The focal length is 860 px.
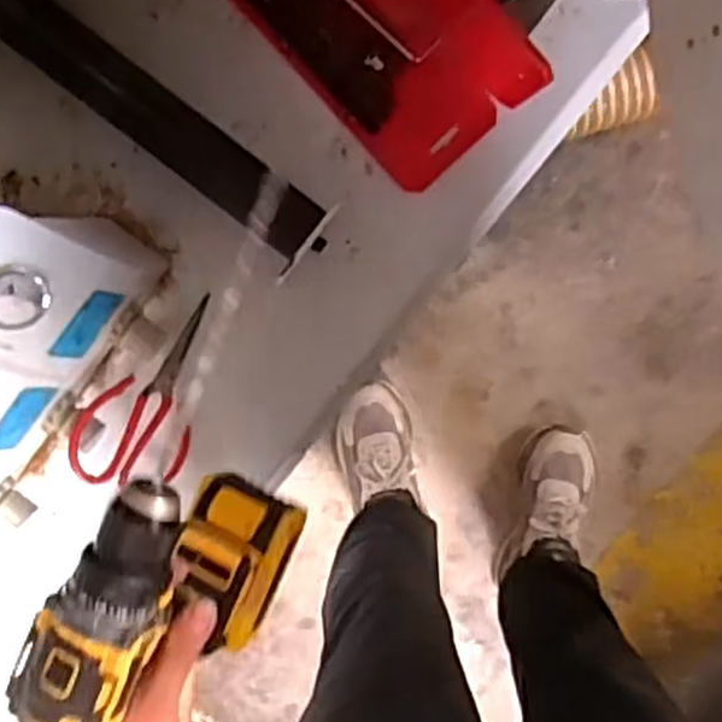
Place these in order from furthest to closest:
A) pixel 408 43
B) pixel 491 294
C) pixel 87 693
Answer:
1. pixel 491 294
2. pixel 408 43
3. pixel 87 693

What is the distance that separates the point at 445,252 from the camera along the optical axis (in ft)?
2.326

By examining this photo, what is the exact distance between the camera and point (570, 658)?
911mm

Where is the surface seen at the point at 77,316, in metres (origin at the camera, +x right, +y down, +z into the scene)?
(-0.201, -0.032, 0.607)

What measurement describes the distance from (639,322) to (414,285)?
25.87 inches

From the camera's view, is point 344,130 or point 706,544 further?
point 706,544

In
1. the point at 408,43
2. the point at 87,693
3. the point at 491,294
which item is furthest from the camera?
the point at 491,294

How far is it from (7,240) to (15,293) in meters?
0.039

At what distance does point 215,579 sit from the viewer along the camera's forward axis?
1.935 feet

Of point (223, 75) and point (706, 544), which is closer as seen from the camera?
point (223, 75)

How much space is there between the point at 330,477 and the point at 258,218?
91.6 cm

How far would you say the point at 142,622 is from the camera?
462mm

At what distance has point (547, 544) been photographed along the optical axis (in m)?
1.235

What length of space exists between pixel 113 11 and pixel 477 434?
0.848m

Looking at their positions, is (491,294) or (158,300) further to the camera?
(491,294)

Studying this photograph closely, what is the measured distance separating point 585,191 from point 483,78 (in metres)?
0.623

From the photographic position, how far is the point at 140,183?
69.4 cm

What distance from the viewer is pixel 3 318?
0.575m

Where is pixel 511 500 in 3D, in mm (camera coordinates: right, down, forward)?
(229, 211, 1338)

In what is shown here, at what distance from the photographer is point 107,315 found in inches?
24.89

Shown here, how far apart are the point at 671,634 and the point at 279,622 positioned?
60.7 centimetres

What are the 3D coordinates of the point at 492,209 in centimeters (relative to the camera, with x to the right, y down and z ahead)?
(10.8, -12.5, 70.3)

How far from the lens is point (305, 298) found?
70.2 cm
